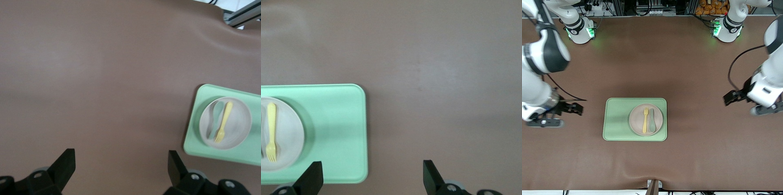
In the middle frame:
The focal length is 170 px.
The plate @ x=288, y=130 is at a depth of 448 mm.
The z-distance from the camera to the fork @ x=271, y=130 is 444 mm.
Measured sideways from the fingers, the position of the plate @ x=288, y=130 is 241 mm left.
